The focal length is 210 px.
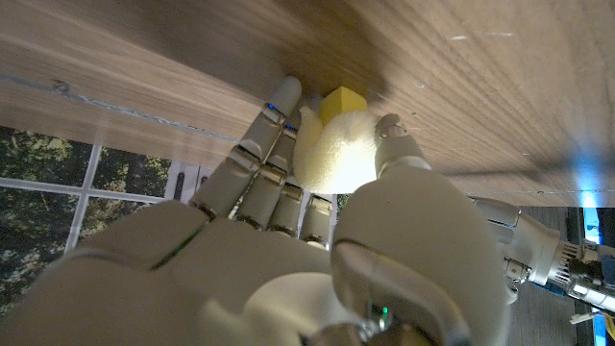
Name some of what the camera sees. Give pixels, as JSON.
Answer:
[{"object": "sponge", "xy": [334, 145]}]

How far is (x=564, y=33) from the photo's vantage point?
100 millimetres
